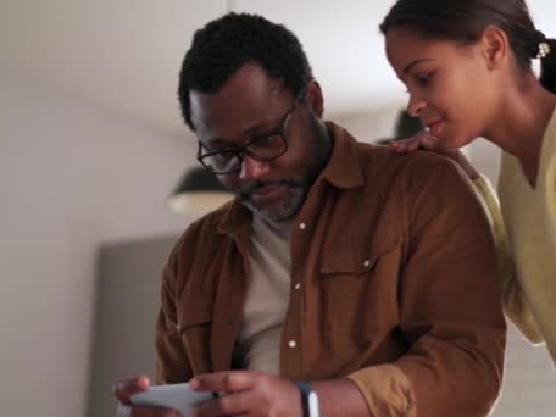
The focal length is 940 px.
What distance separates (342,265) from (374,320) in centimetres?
11

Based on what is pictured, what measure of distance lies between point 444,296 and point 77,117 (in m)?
3.87

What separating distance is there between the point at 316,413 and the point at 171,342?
0.54 m

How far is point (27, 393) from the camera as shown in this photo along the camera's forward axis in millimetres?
4444

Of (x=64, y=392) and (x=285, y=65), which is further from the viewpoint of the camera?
(x=64, y=392)

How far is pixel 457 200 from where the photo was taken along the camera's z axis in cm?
138

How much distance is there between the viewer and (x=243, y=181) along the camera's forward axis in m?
1.52

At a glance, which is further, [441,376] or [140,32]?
[140,32]

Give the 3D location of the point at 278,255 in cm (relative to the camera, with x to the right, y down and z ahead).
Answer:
(0, 8, 156)

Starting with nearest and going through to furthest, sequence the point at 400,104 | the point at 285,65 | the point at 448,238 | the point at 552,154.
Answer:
the point at 552,154, the point at 448,238, the point at 285,65, the point at 400,104

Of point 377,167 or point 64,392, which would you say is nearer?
point 377,167

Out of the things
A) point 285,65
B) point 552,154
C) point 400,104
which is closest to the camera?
point 552,154

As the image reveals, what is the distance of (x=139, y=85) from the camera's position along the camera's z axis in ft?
15.6

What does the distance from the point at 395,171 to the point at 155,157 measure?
400 centimetres

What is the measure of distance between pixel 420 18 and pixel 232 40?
0.39 metres

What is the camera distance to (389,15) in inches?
54.0

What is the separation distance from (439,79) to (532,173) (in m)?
0.18

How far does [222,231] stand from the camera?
1.60 metres

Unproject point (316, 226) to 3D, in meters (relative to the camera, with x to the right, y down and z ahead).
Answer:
(0.06, 0.03, 1.47)

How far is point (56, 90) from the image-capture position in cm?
479

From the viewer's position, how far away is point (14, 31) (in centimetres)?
410

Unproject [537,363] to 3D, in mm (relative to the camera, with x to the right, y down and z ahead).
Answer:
(1125, 675, 4062)

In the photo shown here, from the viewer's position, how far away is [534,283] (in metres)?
1.23
